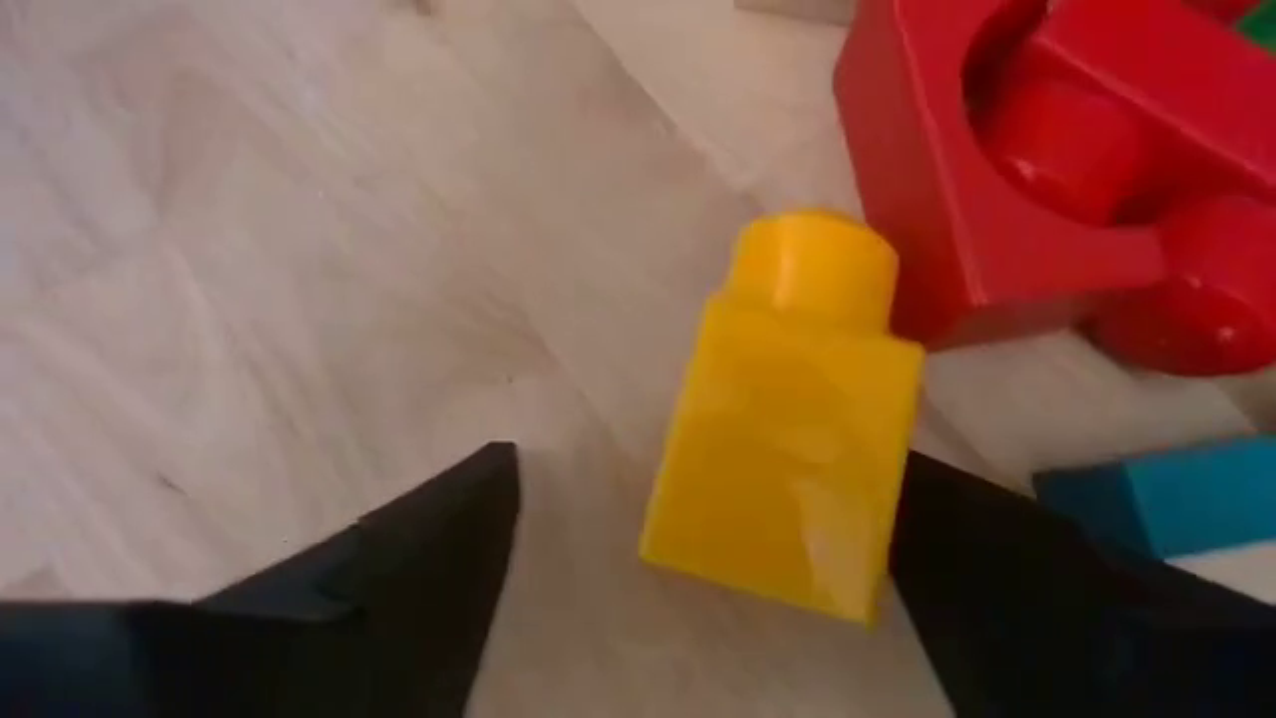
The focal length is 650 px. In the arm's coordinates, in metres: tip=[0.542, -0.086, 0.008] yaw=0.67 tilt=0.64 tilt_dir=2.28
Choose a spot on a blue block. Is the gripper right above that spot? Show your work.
Blue block: at (1177, 501)
Spot straight below the gripper: (703, 478)
Gap right in the picture ≈ 0.066 m
Gap up in the picture ≈ -0.005 m
Picture right, in the arm's axes = (cos(yaw), sin(yaw)) = (cos(0.67), sin(0.67)) = (0.784, 0.621)
Picture up, in the arm's axes = (-sin(yaw), cos(yaw)) = (-0.621, 0.784)
Move = gap right · picture right + gap up · picture up = 0.066 · (0.784, 0.621) + (-0.005) · (-0.621, 0.784) = (0.055, 0.037) m
Goal = tip + move = (0.542, -0.086) + (0.055, 0.037) = (0.597, -0.049) m
Length of the move = √(0.055² + 0.037²) = 0.066 m
Lined up (within 0.02 m)? 0.066 ≥ 0.02, so no
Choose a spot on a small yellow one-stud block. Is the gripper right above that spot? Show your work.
Small yellow one-stud block: at (788, 449)
Spot straight below the gripper: (703, 478)
Gap right in the picture ≈ 0.009 m
Gap up in the picture ≈ 0.000 m
Picture right, in the arm's axes = (cos(yaw), sin(yaw)) = (cos(0.67), sin(0.67)) = (0.784, 0.621)
Picture up, in the arm's axes = (-sin(yaw), cos(yaw)) = (-0.621, 0.784)
Move = gap right · picture right + gap up · picture up = 0.009 · (0.784, 0.621) + 0.000 · (-0.621, 0.784) = (0.007, 0.006) m
Goal = tip + move = (0.542, -0.086) + (0.007, 0.006) = (0.549, -0.080) m
Length of the move = √(0.007² + 0.006²) = 0.009 m
Lined up (within 0.02 m)? 0.009 < 0.02, so yes
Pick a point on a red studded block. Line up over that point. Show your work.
Red studded block: at (1037, 182)
Spot straight below the gripper: (703, 478)
Gap right in the picture ≈ 0.047 m
Gap up in the picture ≈ 0.039 m
Picture right, in the arm's axes = (cos(yaw), sin(yaw)) = (cos(0.67), sin(0.67)) = (0.784, 0.621)
Picture up, in the arm's axes = (-sin(yaw), cos(yaw)) = (-0.621, 0.784)
Move = gap right · picture right + gap up · picture up = 0.047 · (0.784, 0.621) + 0.039 · (-0.621, 0.784) = (0.013, 0.060) m
Goal = tip + move = (0.542, -0.086) + (0.013, 0.060) = (0.555, -0.026) m
Length of the move = √(0.013² + 0.060²) = 0.061 m
Lined up before moving (within 0.02 m)? 0.061 ≥ 0.02, so no
